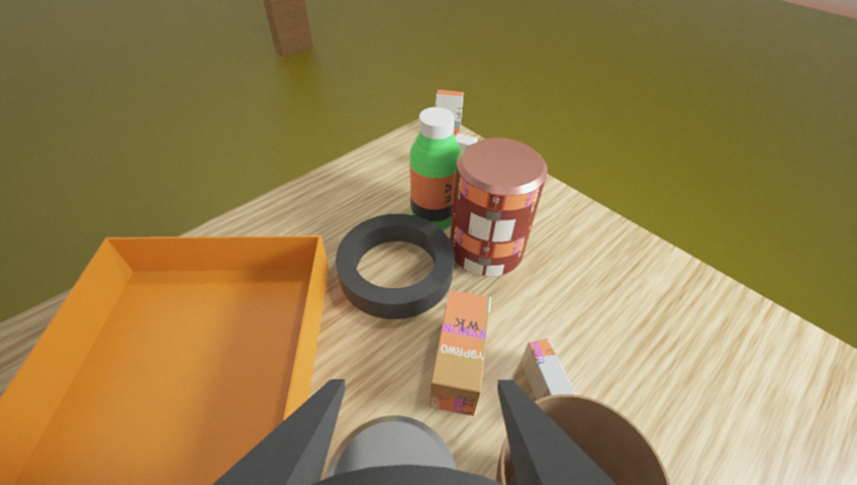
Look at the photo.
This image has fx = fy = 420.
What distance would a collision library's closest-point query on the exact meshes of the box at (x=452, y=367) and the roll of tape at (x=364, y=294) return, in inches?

About 0.7 inches.

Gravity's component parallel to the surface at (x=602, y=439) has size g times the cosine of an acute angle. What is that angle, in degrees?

About 6 deg.

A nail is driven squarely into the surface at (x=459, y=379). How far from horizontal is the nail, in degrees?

About 90 deg.

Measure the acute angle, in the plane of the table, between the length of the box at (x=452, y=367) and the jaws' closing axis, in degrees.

About 79 deg.

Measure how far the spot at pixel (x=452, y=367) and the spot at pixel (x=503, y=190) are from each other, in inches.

About 5.3 inches.

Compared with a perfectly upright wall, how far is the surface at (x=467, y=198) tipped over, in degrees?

About 0 deg.

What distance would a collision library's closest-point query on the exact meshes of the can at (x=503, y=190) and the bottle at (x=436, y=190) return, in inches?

About 0.4 inches.

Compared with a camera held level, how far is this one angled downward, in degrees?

About 48 deg.

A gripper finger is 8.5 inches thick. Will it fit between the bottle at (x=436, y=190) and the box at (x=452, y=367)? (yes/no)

No.

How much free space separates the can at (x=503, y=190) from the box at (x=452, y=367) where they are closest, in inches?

About 2.0 inches.

